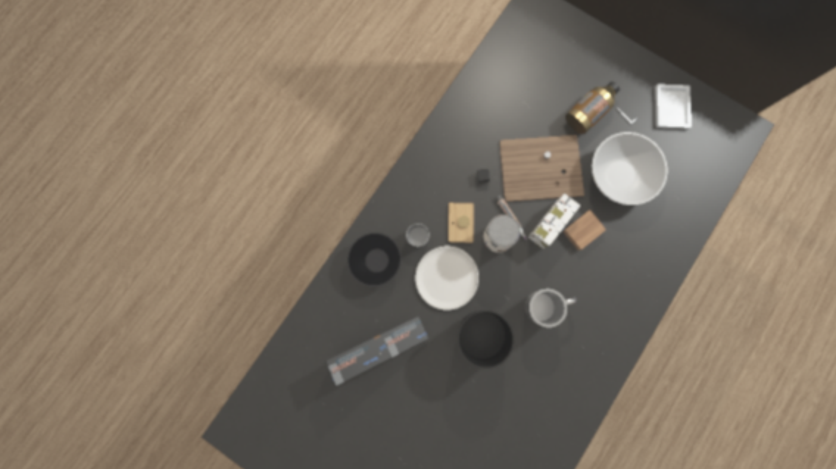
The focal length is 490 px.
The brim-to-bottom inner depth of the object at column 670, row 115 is 0.9 centimeters.
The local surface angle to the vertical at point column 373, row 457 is 90 degrees.
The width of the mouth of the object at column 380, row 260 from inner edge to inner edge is 11.1 centimeters.
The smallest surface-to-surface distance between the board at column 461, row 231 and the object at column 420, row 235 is 4.4 centimeters.
